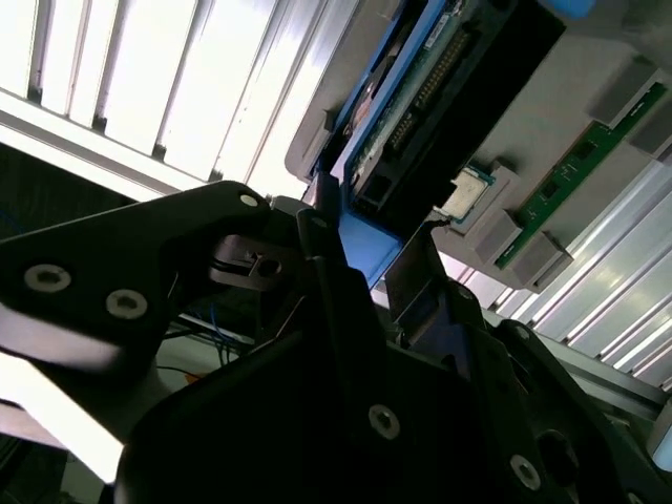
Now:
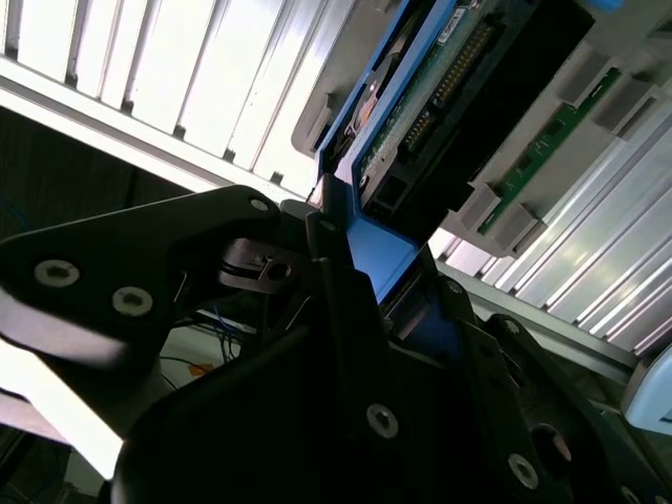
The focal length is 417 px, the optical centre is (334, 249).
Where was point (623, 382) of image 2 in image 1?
[650, 419]
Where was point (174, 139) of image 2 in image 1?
[154, 160]
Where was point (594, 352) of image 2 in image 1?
[619, 387]
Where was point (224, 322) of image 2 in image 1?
[221, 333]
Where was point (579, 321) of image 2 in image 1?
[602, 355]
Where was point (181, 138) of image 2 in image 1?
[161, 159]
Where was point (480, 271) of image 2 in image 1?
[495, 302]
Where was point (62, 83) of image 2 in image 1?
[25, 99]
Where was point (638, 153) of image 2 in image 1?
out of view
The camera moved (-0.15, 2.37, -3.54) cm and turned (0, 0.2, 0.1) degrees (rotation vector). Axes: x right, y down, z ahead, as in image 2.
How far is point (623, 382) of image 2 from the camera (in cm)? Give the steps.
In image 1: (650, 419)
Lens distortion: small
Corrected for the turn = (650, 419) rotated by (0, -0.2, -0.1) degrees = (648, 418)
Parallax in y = 418 − 382 = 36 px
Pixels from centre = 418 − 249 = 169 px
Depth = (focal length × move down − pixels from centre × move ahead) ÷ parallax = (417 × 2.37 − 169 × (-3.54)) ÷ 36 = (988.29 − (-598.26)) ÷ 36 = 1586.55 ÷ 36 = 44.1 cm
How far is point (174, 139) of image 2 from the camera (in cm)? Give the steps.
In image 1: (154, 160)
Lens distortion: small
Corrected for the turn = (154, 160) rotated by (0, -0.2, -0.1) degrees = (152, 160)
Parallax in x = 152 − 174 = -22 px
Pixels from centre = 152 − 334 = -182 px
Depth = (focal length × move right − pixels from centre × move ahead) ÷ parallax = (417 × (-0.15) − (-182) × (-3.54)) ÷ (-22) = (-62.55 − 644.28) ÷ (-22) = -706.83 ÷ (-22) = 32.1 cm
